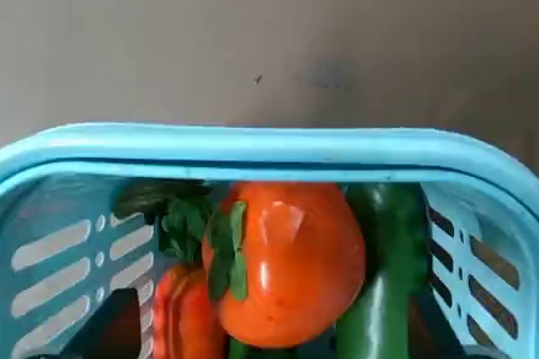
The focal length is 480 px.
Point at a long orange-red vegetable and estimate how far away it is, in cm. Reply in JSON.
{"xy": [187, 331], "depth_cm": 24.6}
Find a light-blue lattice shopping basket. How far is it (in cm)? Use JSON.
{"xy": [26, 247], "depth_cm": 17.6}
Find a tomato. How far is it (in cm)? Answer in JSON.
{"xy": [303, 244], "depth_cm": 20.5}
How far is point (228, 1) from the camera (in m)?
0.280
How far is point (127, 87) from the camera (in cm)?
28.7
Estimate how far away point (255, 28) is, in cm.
28.0
